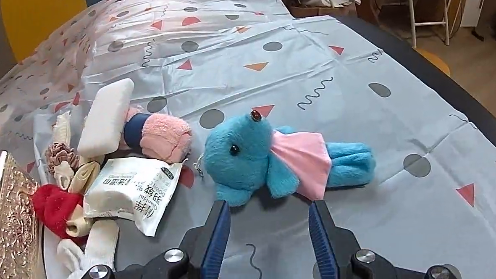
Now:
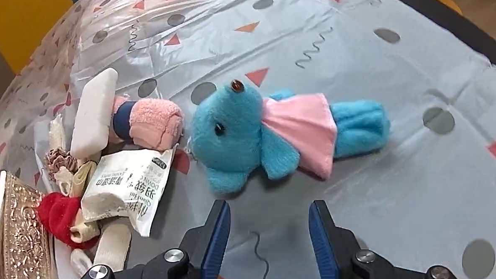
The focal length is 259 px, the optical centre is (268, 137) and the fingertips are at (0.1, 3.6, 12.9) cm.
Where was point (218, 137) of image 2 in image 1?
[232, 157]
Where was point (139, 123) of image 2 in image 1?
[152, 134]
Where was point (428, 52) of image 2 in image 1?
[413, 107]
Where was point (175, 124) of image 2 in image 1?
[186, 141]
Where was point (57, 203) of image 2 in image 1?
[55, 196]
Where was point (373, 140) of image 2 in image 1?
[361, 176]
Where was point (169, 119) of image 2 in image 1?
[181, 135]
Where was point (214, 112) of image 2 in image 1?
[232, 135]
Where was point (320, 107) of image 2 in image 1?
[318, 144]
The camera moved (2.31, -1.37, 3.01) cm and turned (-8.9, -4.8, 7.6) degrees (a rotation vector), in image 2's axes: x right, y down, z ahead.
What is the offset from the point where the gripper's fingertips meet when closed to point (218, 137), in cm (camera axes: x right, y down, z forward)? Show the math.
Match in image 1: (232, 157)
Lens distortion: small
With the camera's turn undone = (232, 157) rotated by (8.9, 4.8, -7.6) degrees = (254, 120)
Shift in x = 254 - 218 = 36 px
Pixels from centre = 254 - 268 = -14 px
Depth = (focal length × move right - pixels from centre × move ahead) / shift = (259 × 2.31 - (-14) × 3.01) / 36 = (598.29 - (-42.14)) / 36 = 640.43 / 36 = 17.8 cm
Right of the camera = (x - centre x) × depth / focal length = (218 - 268) × 17.8 / 259 = -3.4 cm
Down from the camera = (y - centre y) × depth / focal length = (137 - 137) × 17.8 / 259 = 0.0 cm
Offset = (right, down, depth) - fingertips = (-3.4, 0.0, 17.8) - (0.1, 3.6, 12.9) = (-3.5, -3.6, 4.9) cm
Between the fingers? no
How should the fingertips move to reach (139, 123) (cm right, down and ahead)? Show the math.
Match in image 1: (152, 134)
Lens distortion: too large to triangulate
Depth ≈ 22.9 cm
Right of the camera ≈ -12.6 cm
Down from the camera ≈ -1.4 cm
Offset = (right, down, depth) - fingertips = (-12.6, -1.4, 22.9) - (0.1, 3.6, 12.9) = (-12.7, -5.0, 10.0) cm
Between the fingers? no
